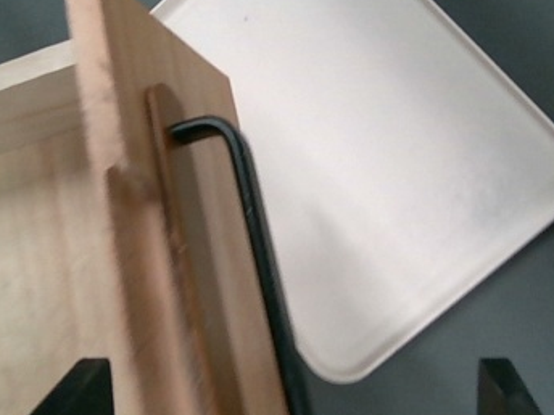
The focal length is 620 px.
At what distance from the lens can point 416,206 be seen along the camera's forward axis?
1.677ft

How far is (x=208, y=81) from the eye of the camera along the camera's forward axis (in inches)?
13.83

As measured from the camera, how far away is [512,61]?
1.630 feet

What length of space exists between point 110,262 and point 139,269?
12 mm

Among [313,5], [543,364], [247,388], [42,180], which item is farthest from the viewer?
[313,5]

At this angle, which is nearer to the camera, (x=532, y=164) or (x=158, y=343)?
(x=158, y=343)

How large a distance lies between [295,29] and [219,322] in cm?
37.3

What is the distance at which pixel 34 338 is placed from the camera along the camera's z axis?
33.1 cm

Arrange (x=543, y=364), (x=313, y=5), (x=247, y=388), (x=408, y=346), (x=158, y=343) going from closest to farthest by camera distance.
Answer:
(x=158, y=343) < (x=247, y=388) < (x=543, y=364) < (x=408, y=346) < (x=313, y=5)

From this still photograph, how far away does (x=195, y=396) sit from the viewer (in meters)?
0.228

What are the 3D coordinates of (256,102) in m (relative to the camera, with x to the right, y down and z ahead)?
(-0.018, -0.097, 0.567)

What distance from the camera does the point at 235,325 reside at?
27.3 centimetres

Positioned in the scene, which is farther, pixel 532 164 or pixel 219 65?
pixel 219 65

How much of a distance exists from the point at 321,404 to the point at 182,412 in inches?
12.49

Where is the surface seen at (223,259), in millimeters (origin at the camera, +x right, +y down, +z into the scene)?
(-23, 23, 281)

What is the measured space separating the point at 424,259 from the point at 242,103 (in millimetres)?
217

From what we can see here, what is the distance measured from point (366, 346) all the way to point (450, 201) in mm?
137

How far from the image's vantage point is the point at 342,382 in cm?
51.8

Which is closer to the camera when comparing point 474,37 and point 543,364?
point 543,364

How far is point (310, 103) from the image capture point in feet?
1.806

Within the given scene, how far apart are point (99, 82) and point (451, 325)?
35.6 cm

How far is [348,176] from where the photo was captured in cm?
53.2

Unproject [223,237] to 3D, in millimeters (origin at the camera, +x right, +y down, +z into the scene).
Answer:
(-24, 13, 289)
